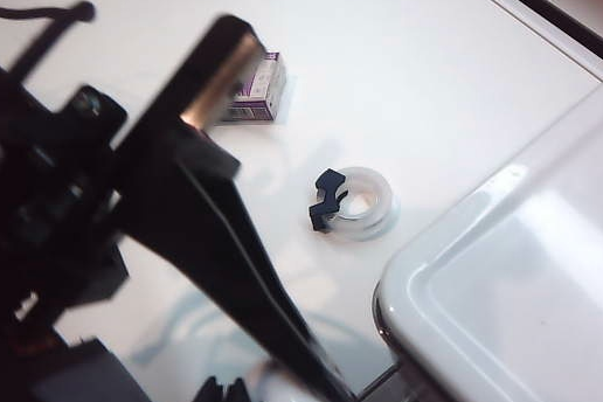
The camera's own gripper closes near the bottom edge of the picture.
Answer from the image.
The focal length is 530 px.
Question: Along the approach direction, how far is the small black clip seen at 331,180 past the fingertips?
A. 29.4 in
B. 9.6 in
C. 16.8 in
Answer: B

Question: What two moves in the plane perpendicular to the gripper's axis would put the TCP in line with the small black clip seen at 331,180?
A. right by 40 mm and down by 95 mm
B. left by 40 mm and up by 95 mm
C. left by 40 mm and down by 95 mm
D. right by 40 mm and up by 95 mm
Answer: A

